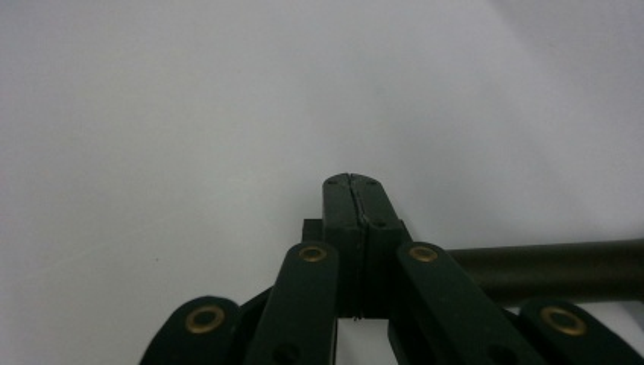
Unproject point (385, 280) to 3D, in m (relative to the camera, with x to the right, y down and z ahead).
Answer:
(0.015, 0.023, 0.076)

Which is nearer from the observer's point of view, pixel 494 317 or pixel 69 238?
pixel 494 317

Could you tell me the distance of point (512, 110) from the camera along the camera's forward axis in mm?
132

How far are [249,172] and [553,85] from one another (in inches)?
5.04

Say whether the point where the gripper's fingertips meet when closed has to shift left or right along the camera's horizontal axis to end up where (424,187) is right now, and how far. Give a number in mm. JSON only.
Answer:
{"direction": "right", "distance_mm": 30}

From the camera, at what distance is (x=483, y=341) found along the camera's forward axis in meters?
0.049

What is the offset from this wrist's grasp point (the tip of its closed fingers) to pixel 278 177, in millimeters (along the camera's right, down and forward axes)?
(-25, -8, 14)

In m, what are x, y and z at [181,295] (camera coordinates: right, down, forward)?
(-0.049, 0.040, 0.115)

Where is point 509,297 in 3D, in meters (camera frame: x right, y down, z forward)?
(0.048, 0.029, 0.083)

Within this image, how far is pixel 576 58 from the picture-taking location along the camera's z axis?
5.42 inches

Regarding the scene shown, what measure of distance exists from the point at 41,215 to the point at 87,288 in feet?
0.116

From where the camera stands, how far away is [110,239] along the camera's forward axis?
0.399ft

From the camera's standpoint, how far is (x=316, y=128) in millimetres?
132

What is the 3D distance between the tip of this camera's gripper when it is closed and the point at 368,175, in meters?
0.019

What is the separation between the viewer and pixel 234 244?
12.0cm

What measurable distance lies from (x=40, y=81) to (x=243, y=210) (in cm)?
10.9

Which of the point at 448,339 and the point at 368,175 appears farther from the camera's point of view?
the point at 368,175

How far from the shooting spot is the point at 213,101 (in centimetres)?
13.7

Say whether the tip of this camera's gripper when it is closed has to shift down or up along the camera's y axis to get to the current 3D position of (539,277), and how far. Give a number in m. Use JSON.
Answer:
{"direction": "down", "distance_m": 0.018}

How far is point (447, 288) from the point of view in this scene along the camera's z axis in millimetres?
61

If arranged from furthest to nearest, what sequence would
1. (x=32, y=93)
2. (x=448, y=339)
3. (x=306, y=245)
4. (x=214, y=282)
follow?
(x=32, y=93) → (x=214, y=282) → (x=306, y=245) → (x=448, y=339)

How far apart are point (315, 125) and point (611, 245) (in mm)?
100

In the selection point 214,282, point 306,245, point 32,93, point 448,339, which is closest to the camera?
point 448,339

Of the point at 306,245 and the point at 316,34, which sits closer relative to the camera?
the point at 306,245

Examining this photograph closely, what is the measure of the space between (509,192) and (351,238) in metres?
0.078

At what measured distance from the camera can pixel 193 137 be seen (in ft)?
0.434

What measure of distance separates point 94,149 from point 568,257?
0.545ft
